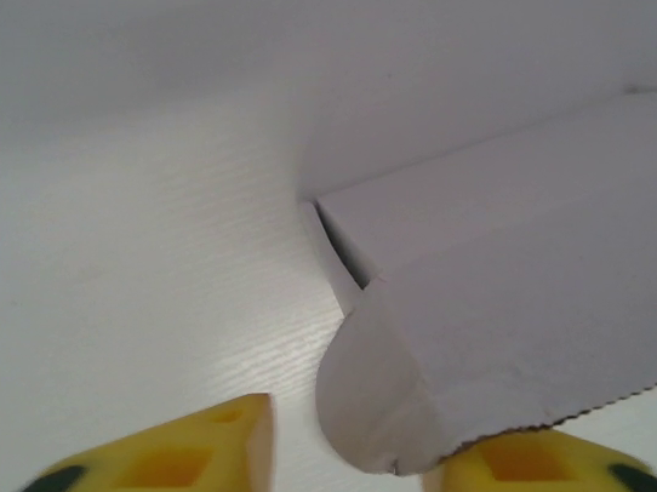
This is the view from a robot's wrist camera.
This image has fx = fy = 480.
Between point (x=628, y=447) and point (x=171, y=170), the one more in the foreground is point (x=171, y=170).
The camera sees point (x=360, y=4) at a depth of 175mm.
The vector from point (x=171, y=170) to point (x=306, y=0) has a length of 80mm.
The distance between the lens and point (x=575, y=102) is 199mm.
Seen from the camera, point (x=218, y=369) lies at a depth of 203mm.
The camera sees point (x=306, y=0) at a depth of 172mm.
